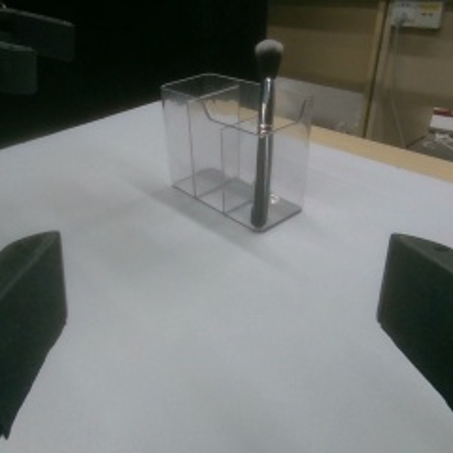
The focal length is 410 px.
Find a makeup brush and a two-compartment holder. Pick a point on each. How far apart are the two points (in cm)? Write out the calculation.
Makeup brush: pixel (268, 48), depth ≈ 32.8 cm
Two-compartment holder: pixel (197, 136), depth ≈ 35.4 cm
Difference across the image ≈ 8.7 cm
Depth difference = 35.4 - 32.8 = 2.6 cm
Total distance = √(difference across the image² + depth difference²) = √(8.7² + 2.6²) = 9.1 cm
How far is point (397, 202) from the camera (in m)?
0.369
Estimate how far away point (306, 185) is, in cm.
40.8
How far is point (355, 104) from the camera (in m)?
1.726
